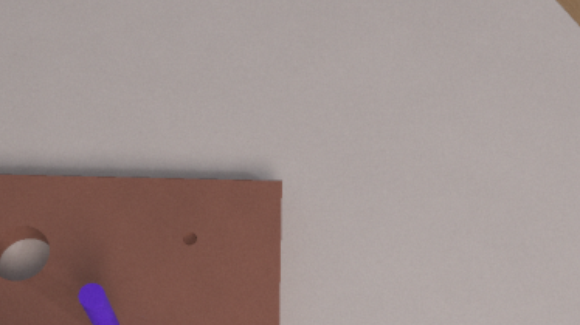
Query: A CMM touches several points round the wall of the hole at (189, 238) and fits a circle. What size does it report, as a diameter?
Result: around 7 millimeters
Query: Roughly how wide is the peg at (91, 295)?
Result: around 11 millimeters
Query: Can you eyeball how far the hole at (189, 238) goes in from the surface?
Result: around 3 millimeters
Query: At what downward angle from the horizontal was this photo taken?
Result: around 61 degrees
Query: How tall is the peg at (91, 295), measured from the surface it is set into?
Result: around 45 millimeters
